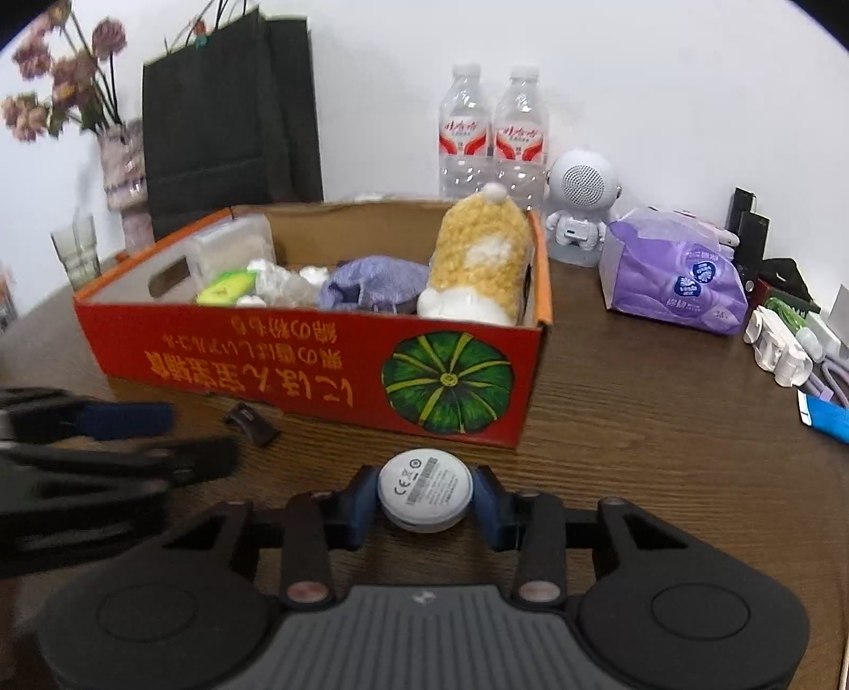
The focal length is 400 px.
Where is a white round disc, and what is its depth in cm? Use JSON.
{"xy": [425, 489], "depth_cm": 14.3}
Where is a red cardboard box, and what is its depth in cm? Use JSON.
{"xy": [297, 367], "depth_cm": 18.8}
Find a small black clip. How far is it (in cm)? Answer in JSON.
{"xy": [251, 422], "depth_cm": 20.3}
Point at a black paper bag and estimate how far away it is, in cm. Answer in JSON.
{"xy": [228, 117], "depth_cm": 35.4}
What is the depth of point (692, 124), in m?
0.32
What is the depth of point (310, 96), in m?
0.41
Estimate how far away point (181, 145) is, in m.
0.39
